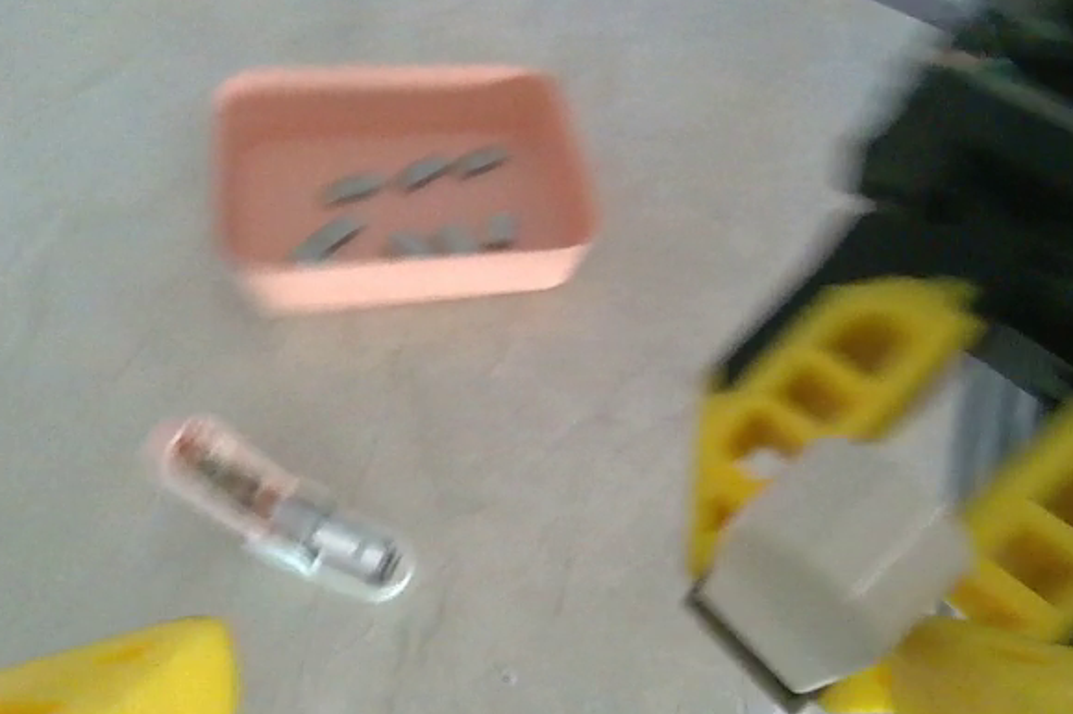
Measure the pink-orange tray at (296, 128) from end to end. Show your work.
True size ≈ 18.7 cm
Edge pixels: (218, 193), (585, 173)
Size in pixels = sqrt((585 - 218)^2 + (193 - 173)^2) = 368 px
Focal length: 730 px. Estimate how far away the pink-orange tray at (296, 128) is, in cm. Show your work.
Distance = focal length * true size / size in pixels = 730 * 18.7 / 368 = 37.1 cm
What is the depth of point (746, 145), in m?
0.476
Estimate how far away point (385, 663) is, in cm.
29.1
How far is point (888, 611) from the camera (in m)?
0.076
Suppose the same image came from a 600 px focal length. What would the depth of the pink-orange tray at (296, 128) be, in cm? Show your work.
Distance = focal length * true size / size in pixels = 600 * 18.7 / 368 = 30.5 cm
